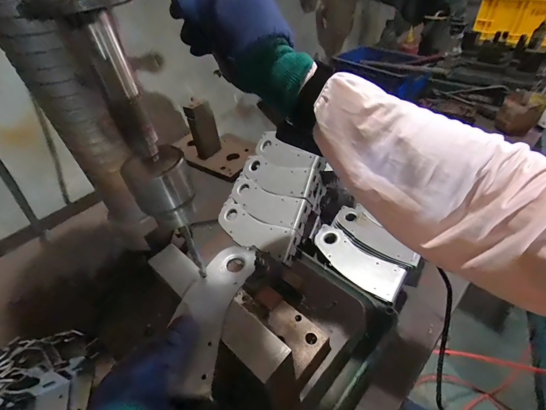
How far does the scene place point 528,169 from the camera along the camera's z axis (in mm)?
223

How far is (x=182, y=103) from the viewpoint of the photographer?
122.2 cm

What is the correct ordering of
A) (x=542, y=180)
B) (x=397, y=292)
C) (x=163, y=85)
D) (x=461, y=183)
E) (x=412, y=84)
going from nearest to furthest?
1. (x=542, y=180)
2. (x=461, y=183)
3. (x=397, y=292)
4. (x=412, y=84)
5. (x=163, y=85)

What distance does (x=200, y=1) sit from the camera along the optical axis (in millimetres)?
258

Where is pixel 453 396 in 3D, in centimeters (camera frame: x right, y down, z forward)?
(61.6, 65.4, 100.6)

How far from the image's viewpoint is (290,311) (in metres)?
0.416

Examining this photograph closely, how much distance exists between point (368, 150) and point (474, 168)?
0.278ft

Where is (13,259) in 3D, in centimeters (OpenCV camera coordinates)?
(-57.2, 12.1, 65.2)

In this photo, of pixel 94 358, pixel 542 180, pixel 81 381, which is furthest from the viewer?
pixel 94 358

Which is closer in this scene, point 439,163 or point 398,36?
point 439,163

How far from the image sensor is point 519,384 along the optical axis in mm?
986

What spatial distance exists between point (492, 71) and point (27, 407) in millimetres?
1334

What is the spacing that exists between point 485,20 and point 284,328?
1.713m

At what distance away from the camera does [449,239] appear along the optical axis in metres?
0.258

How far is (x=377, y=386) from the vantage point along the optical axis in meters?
0.416

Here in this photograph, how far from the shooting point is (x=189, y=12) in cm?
26.8

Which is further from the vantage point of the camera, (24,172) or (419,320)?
(24,172)

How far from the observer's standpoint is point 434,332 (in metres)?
0.464

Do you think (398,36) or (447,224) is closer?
(447,224)

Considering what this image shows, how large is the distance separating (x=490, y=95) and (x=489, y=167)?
37.55 inches

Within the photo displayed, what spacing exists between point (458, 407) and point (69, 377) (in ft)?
3.802

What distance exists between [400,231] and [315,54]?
152.5 centimetres

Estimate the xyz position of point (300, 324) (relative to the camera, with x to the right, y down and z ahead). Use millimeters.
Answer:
(37, 161, 399)
